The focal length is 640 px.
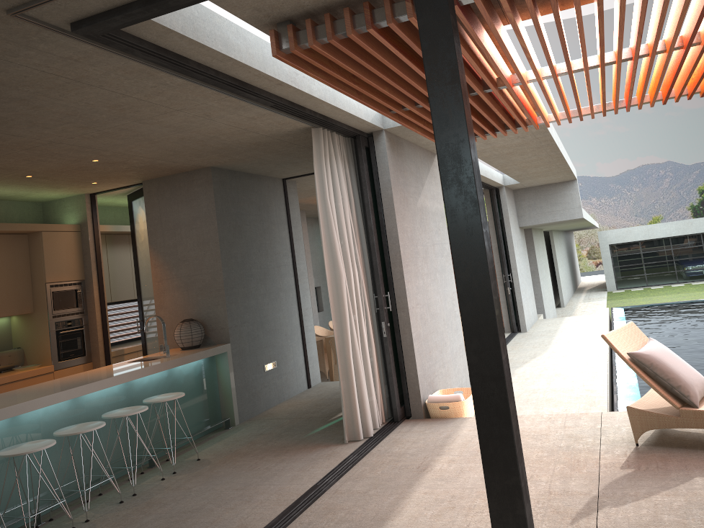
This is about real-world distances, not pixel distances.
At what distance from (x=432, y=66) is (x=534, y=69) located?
236 centimetres

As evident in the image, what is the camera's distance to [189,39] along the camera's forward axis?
3.50 metres

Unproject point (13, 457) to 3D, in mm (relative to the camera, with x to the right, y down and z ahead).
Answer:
(-2336, 1329, 4533)

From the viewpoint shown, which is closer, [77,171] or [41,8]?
[41,8]

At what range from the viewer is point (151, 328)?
830cm

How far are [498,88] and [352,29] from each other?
2.01 metres

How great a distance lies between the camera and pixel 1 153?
5512 millimetres

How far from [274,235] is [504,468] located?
6640mm

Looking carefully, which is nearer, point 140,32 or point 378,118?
point 140,32

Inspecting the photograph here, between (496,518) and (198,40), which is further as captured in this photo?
(198,40)

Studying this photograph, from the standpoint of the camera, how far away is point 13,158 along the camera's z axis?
575 centimetres

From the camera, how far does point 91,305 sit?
810 cm

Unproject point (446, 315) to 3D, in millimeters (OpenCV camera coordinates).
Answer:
(1158, 629, 7899)

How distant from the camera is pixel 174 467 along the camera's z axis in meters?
5.90

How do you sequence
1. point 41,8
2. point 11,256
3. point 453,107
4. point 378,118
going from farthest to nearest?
1. point 11,256
2. point 378,118
3. point 41,8
4. point 453,107

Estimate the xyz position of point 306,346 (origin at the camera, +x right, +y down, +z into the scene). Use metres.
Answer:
(-0.64, 1.15, 9.08)

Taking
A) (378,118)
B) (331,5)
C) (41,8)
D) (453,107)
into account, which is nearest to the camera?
(453,107)

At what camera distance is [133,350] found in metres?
8.80

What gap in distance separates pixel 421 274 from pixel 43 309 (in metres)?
4.46

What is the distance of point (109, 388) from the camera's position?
5818 mm

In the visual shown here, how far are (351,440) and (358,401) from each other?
346 mm

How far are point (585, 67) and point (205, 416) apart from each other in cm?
516

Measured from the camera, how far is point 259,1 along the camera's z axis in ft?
10.2
